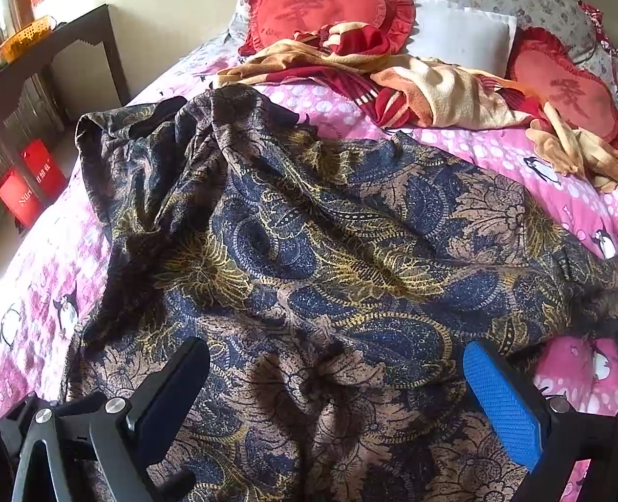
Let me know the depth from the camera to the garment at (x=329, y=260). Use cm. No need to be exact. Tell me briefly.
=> Close to 23 centimetres.
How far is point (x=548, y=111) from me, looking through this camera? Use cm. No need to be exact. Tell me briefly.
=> 30 centimetres, roughly.
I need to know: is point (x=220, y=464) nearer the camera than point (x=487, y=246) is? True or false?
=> True
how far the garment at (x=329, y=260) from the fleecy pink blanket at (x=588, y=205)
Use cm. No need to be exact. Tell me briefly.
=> Roughly 32 centimetres.
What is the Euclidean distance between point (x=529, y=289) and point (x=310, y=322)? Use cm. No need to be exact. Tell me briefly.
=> Close to 17 centimetres.
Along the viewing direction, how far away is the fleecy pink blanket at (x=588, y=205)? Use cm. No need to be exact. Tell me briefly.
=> Roughly 24 centimetres from the viewpoint.
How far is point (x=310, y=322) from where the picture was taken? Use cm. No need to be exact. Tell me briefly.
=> Approximately 22 centimetres.
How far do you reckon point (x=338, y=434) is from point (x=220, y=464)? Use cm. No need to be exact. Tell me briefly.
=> Roughly 9 centimetres in a straight line.
